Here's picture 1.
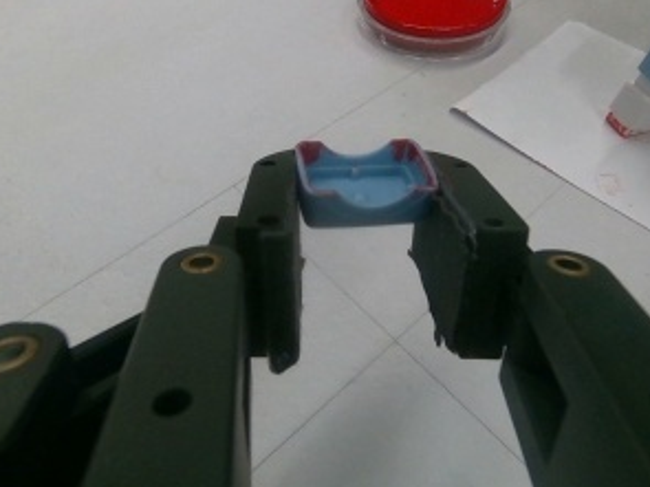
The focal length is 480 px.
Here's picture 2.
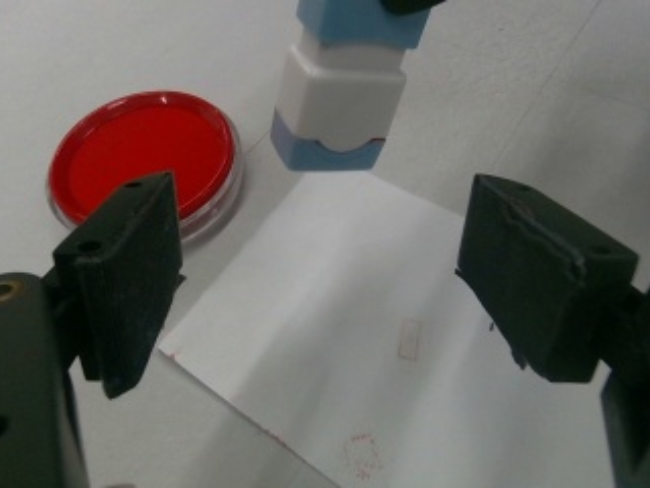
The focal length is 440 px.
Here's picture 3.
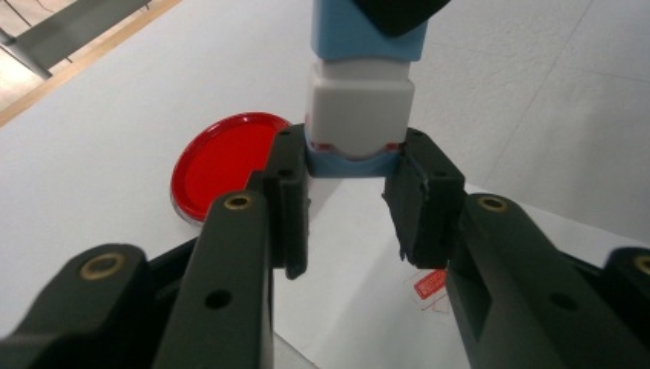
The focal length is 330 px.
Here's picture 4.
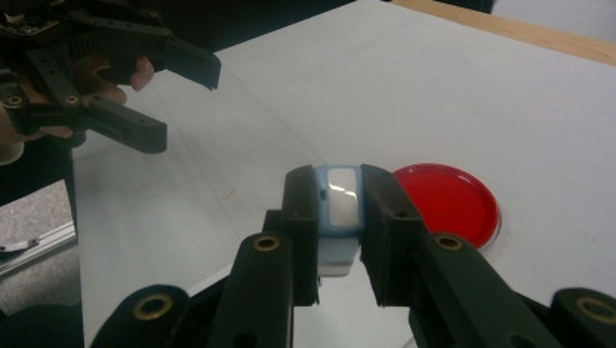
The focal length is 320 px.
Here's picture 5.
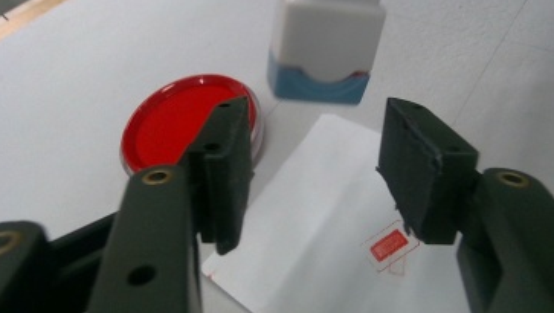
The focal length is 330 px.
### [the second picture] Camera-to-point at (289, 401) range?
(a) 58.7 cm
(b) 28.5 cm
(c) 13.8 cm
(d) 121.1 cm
(c) 13.8 cm

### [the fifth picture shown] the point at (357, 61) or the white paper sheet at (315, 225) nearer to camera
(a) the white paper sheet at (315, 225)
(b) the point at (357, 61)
(b) the point at (357, 61)

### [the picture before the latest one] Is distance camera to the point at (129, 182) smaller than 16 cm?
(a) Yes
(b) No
(b) No

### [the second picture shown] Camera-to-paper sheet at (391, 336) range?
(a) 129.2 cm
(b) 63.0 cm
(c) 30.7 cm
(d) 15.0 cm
(d) 15.0 cm

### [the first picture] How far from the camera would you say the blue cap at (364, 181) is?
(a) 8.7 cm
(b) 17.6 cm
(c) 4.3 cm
(a) 8.7 cm

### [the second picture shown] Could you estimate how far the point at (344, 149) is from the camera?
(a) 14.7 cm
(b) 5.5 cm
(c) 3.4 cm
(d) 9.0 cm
(d) 9.0 cm

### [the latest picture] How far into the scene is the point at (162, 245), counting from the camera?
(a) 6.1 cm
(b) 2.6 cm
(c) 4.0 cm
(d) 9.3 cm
(a) 6.1 cm

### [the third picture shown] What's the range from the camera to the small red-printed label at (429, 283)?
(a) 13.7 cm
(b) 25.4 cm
(a) 13.7 cm

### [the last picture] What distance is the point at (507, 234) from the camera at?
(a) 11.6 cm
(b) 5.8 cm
(b) 5.8 cm

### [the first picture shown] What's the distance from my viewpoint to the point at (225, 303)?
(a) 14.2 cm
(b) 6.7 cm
(b) 6.7 cm

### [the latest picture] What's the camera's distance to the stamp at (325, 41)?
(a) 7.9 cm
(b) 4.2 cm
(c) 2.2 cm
(a) 7.9 cm

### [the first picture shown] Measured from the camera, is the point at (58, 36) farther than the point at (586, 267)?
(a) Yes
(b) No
(a) Yes

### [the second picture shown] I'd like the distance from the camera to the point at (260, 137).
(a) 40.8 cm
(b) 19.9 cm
(b) 19.9 cm

